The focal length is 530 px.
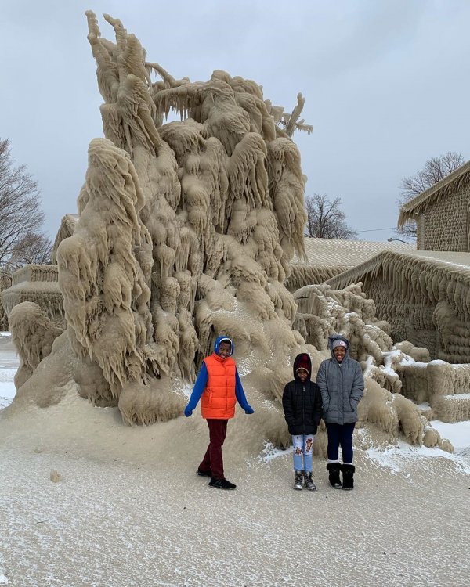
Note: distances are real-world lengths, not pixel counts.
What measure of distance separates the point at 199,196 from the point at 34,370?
3.06 metres

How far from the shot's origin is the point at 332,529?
3666 millimetres

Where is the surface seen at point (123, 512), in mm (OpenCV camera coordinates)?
(-794, 1558, 3748)

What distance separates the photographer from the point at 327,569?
3.03m

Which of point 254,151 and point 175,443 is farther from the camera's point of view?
point 254,151

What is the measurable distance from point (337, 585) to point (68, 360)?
426 cm

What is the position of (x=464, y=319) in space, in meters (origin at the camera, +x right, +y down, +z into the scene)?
(4.30, 0.49, 9.88)

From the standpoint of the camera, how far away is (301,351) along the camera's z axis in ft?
20.4

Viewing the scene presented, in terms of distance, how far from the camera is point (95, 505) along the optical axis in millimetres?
3830

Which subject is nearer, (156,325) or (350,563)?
(350,563)

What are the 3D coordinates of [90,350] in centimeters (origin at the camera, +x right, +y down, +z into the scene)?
(-148, 58, 541)

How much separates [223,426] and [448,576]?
84.1 inches

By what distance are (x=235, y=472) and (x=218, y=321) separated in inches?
71.2

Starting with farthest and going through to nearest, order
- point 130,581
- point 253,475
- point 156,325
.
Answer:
point 156,325 > point 253,475 > point 130,581

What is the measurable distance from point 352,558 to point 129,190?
3.92 metres

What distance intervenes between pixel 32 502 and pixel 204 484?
1370mm

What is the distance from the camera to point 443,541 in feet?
11.5

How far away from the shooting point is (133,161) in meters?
6.25

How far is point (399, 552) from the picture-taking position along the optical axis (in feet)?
10.9

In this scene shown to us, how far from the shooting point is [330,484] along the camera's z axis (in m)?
4.66

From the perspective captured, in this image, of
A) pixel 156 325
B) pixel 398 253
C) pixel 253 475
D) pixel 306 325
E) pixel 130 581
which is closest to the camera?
pixel 130 581

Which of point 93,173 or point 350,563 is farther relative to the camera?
point 93,173

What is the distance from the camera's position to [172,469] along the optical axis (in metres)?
4.81
